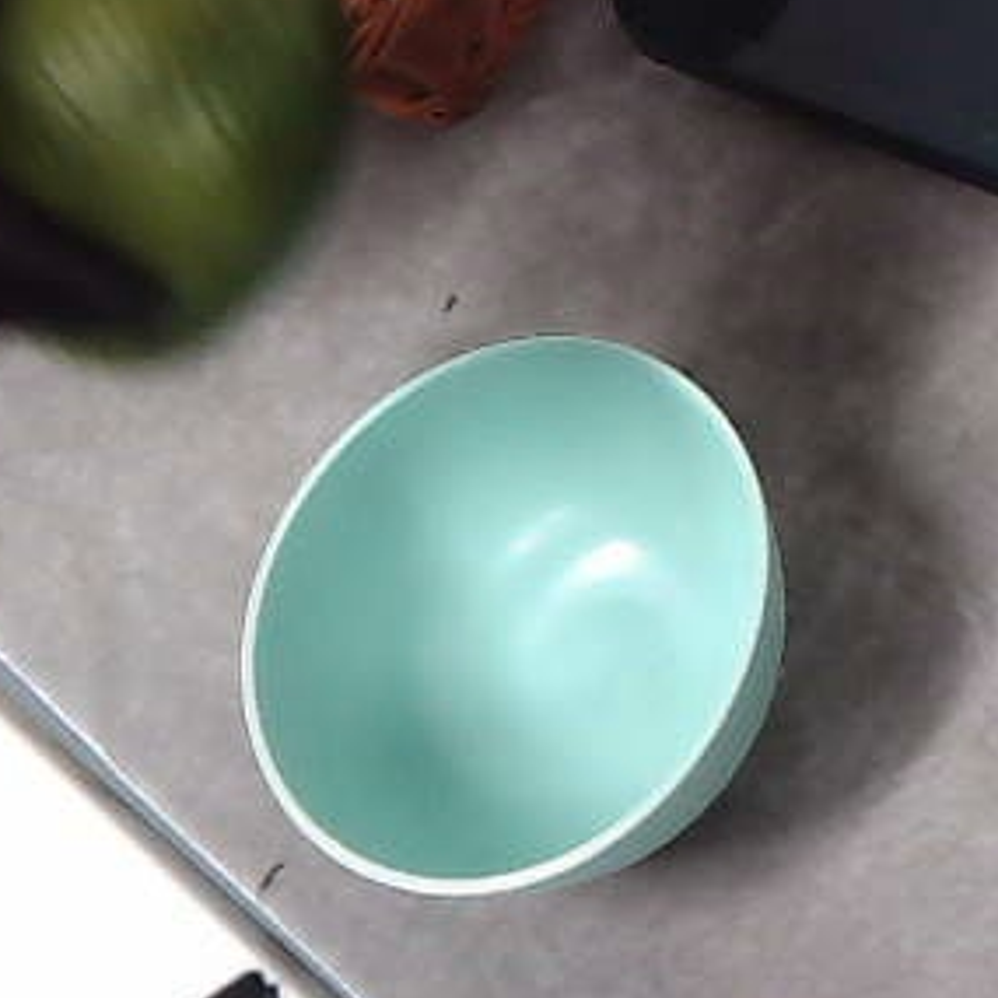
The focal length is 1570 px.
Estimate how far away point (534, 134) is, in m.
0.44
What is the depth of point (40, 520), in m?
0.46
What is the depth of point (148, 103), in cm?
19.2
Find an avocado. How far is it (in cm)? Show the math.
Pixel: (159, 92)
Edges: (22, 195), (339, 3)
Apparent span = sqrt((339 - 22)^2 + (195 - 3)^2) = 371 px
Real span ≈ 4.8 cm
Distance = focal length * real span / apparent span = 1570 * 4.8 / 371 = 20.3 cm
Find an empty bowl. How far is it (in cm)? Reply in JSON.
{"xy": [520, 611], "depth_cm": 37.7}
